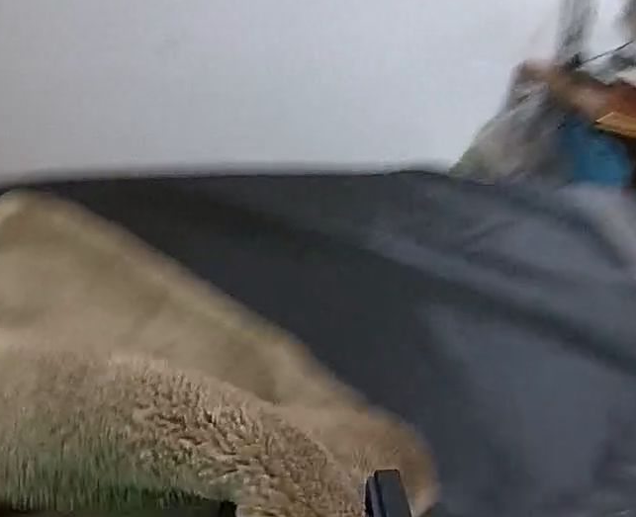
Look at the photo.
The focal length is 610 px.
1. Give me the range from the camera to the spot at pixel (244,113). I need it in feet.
4.7
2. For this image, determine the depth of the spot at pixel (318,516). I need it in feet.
0.3
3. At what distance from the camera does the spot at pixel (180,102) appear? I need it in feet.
4.6
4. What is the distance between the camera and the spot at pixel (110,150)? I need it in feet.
4.7
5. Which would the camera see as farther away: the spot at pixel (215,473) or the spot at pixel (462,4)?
spot at pixel (462,4)
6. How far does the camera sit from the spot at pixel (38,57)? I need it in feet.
4.2
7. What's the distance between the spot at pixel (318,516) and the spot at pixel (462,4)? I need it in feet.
4.9
